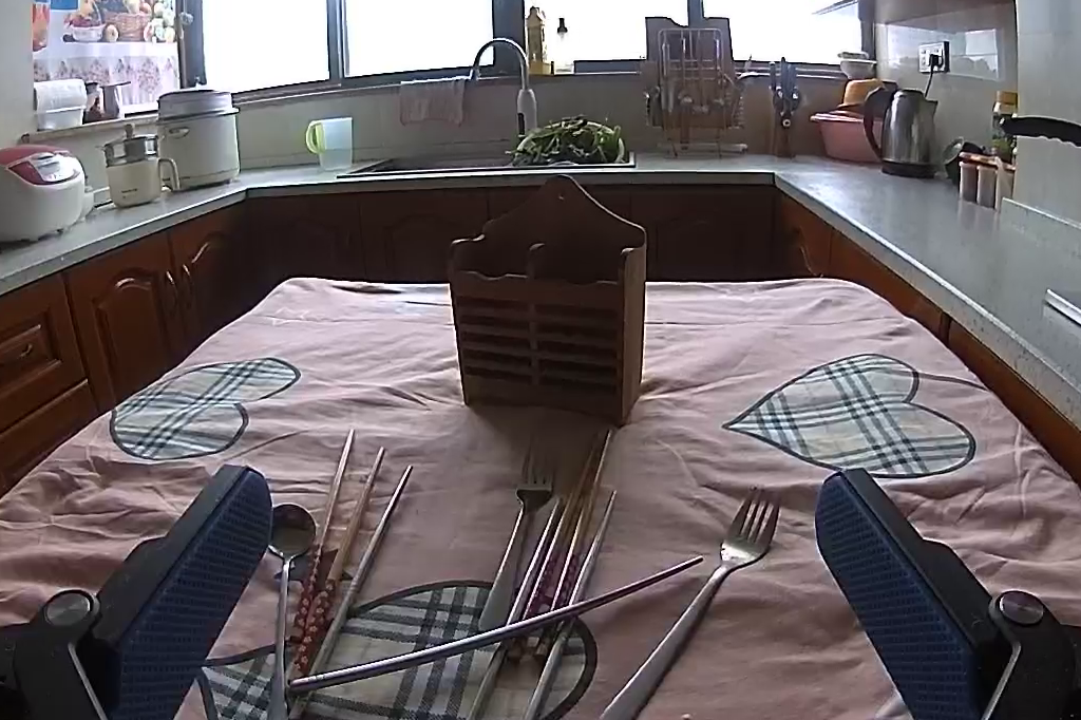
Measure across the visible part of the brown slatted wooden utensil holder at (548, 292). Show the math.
True size ≈ 18.6 cm
Opposite edges: (542, 406), (550, 181)
Size in the image = √((550 - 542)² + (406 - 181)²) = 225 px
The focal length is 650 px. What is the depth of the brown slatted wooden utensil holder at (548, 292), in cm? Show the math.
Distance = focal length · true size / size in the image = 650 · 18.6 / 225 = 53.7 cm
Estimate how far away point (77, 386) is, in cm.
105.9
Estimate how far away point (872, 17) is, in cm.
200.4
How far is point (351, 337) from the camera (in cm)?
69.8
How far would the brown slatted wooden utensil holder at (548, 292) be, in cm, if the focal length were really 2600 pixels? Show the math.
Distance = focal length · true size / size in the image = 2600 · 18.6 / 225 = 214.9 cm
